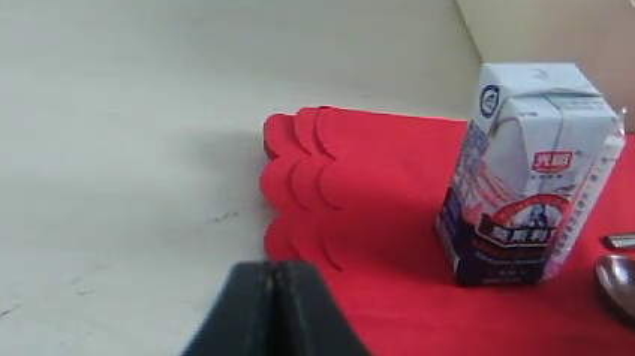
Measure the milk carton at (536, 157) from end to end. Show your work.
Real size ~ 10.6 cm
Opposite edges: (499, 283), (565, 64)
Apparent size = sqrt((565 - 499)**2 + (283 - 64)**2) = 229 px
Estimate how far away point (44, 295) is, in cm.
33.3
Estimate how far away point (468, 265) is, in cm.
34.3
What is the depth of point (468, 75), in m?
0.523
